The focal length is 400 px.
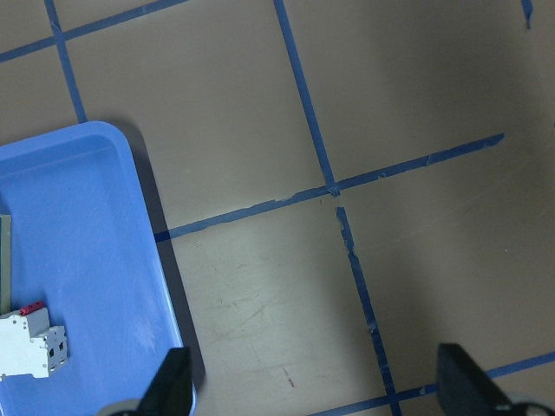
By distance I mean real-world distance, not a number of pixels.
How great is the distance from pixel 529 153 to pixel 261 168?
0.920 feet

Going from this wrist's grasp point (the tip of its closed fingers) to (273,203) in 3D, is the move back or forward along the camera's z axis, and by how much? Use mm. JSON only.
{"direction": "forward", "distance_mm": 273}

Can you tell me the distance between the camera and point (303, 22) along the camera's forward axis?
0.422 m

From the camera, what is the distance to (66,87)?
438 mm

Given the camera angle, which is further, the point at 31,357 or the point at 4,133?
the point at 4,133

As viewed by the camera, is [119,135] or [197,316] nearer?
[119,135]

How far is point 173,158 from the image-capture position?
435 mm

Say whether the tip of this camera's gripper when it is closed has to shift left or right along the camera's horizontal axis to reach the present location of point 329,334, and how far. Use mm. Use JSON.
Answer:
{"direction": "right", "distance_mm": 41}

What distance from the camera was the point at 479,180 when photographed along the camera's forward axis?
0.422 metres

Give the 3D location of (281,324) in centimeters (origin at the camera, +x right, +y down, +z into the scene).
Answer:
(0.2, 12.6, 43.9)

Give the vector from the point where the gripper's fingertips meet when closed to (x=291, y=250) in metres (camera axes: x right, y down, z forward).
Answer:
(0.000, -0.013, 0.274)

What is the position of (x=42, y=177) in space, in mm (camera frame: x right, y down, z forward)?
(-261, -36, 441)

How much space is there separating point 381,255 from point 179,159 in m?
0.242

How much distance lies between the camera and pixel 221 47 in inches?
16.83

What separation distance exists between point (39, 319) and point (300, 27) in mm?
419

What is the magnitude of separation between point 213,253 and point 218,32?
0.776ft

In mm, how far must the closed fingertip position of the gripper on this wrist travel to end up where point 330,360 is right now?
301

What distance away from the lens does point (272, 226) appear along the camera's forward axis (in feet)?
1.424

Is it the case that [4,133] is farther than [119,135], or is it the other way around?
[4,133]

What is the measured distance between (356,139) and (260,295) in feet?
0.644

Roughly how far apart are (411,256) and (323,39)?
248 millimetres

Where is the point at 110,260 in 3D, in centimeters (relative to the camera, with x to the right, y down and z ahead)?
(-18.6, 5.6, 44.2)

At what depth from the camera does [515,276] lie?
42.5cm

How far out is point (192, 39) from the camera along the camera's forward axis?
0.428m

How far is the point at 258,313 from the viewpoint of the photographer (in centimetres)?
43.9
